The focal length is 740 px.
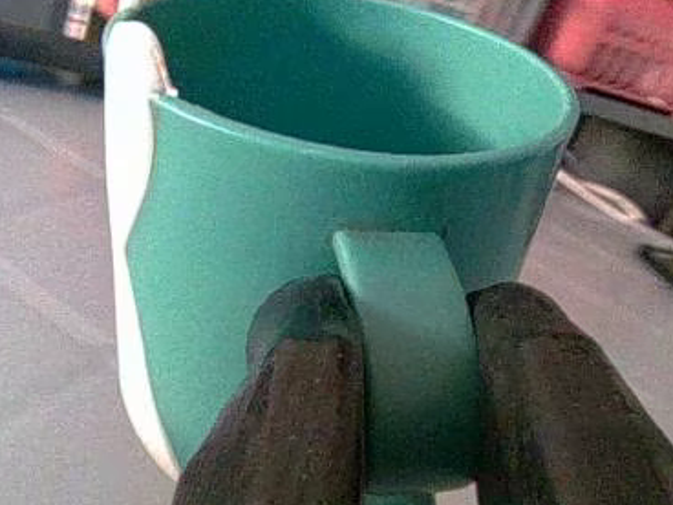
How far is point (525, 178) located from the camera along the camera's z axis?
0.353 feet

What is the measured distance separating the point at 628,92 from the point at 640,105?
0.106 feet

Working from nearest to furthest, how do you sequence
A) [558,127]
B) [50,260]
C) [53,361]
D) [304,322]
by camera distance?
[304,322], [558,127], [53,361], [50,260]

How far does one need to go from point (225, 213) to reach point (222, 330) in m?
0.022

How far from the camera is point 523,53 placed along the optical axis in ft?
0.490

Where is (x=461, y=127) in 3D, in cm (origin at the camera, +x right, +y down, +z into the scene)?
(2.8, -2.8, 16.8)

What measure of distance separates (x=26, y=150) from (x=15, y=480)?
9.61 inches

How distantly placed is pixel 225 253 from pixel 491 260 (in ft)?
0.131

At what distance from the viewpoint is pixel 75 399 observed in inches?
9.41

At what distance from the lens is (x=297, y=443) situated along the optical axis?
6.5cm

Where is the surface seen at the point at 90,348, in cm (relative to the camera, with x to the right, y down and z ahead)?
(-8.8, 3.4, 26.5)

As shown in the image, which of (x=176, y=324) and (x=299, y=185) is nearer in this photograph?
(x=299, y=185)

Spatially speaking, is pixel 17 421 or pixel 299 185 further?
pixel 17 421

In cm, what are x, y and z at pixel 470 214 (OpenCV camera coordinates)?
(1.9, -0.5, 10.3)

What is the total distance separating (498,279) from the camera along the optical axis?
0.390ft

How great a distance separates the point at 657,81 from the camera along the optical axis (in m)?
0.806

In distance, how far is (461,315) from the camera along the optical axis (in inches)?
3.44

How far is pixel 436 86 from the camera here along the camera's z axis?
17.0 cm

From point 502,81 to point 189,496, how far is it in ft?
0.390

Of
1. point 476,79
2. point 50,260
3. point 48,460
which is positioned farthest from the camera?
point 50,260

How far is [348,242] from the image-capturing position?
3.74 inches

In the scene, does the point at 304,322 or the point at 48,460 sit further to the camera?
the point at 48,460

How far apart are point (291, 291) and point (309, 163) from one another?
0.053ft
